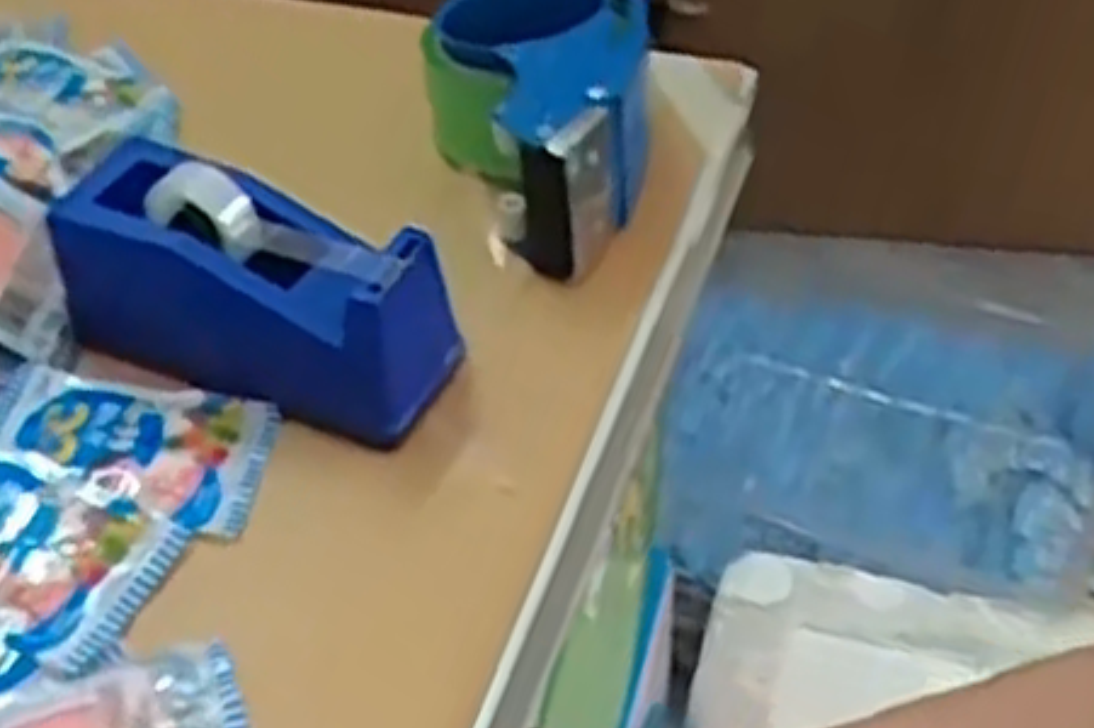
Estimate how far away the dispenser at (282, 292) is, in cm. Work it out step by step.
Edges: (48, 214), (462, 360)
True span ~ 16.5 cm
Span in pixels = sqrt((462 - 48)**2 + (360 - 214)**2) = 439 px
Focal length ~ 1530 px
Depth = focal length * true span / span in pixels = 1530 * 16.5 / 439 = 57.5 cm
